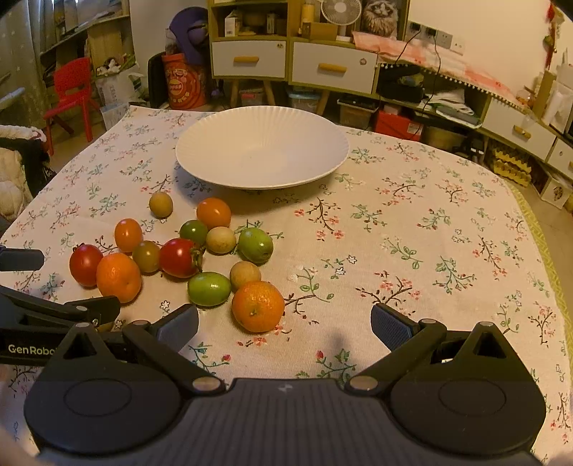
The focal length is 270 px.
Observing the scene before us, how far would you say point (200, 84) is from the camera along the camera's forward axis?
122.9cm

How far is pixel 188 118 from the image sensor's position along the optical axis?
44.0 centimetres

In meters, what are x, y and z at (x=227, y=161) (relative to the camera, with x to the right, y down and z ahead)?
(-0.073, -0.105, 0.323)

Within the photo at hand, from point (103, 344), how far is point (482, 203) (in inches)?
16.68

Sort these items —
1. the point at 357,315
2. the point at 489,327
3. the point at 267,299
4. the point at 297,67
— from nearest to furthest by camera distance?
the point at 489,327, the point at 267,299, the point at 357,315, the point at 297,67

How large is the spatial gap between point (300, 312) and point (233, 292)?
0.06 meters

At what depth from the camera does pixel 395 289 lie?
214 millimetres

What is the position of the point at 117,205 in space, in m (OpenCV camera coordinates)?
(-0.207, -0.047, 0.282)

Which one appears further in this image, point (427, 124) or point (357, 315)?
point (427, 124)

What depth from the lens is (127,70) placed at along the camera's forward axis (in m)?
1.15

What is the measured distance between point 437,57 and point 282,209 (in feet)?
3.78

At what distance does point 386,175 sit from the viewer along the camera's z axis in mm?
330

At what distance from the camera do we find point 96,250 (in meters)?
0.21

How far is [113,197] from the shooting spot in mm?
296

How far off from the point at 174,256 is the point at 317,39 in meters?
1.13

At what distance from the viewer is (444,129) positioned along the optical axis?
3.294 ft

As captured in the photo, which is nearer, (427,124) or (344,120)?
(427,124)

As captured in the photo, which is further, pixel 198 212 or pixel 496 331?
pixel 198 212

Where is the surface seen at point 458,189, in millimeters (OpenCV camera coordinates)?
(253, -80, 322)

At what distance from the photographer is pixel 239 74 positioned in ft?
3.51

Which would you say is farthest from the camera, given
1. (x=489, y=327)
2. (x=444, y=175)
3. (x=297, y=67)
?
(x=297, y=67)

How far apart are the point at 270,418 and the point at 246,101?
1.42 meters

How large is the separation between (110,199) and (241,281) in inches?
9.18
